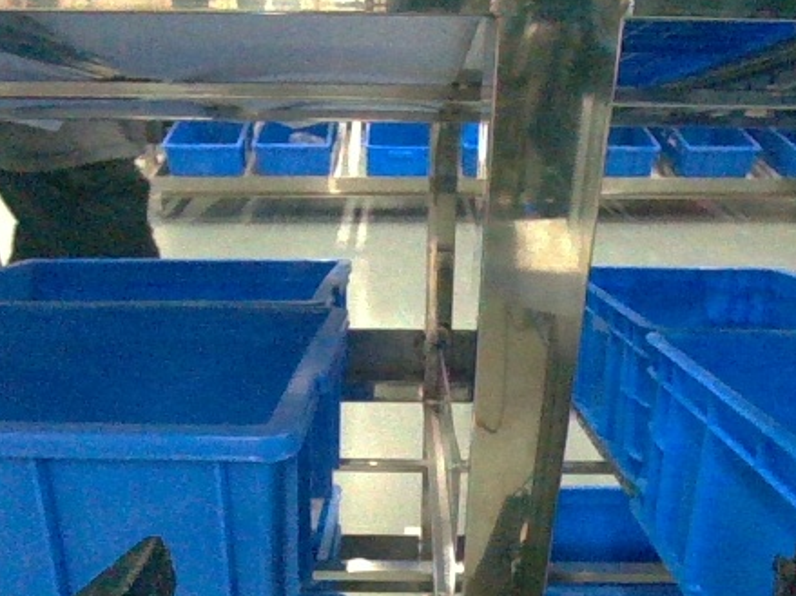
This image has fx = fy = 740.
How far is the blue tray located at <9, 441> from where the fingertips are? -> 35.8 centimetres
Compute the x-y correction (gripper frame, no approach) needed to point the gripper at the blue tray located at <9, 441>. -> left: 22.0 centimetres and down: 14.2 centimetres
